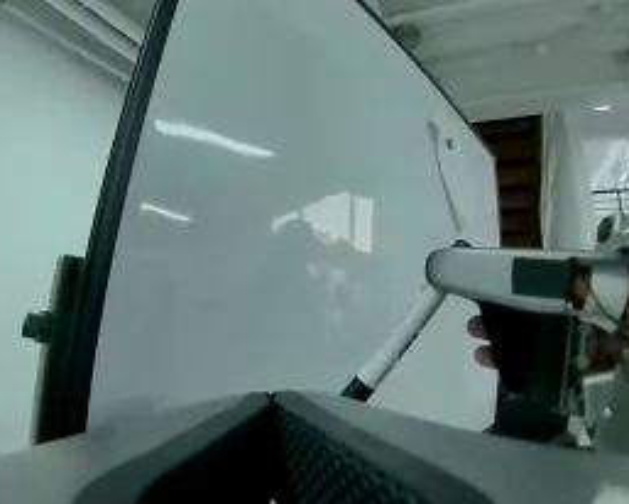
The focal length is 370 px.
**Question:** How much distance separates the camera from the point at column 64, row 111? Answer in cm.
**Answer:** 171.7

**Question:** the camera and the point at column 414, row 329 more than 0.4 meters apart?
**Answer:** no

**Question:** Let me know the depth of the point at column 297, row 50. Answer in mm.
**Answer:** 464

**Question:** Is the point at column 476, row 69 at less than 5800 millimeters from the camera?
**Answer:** yes

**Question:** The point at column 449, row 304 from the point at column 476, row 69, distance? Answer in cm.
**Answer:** 219.3

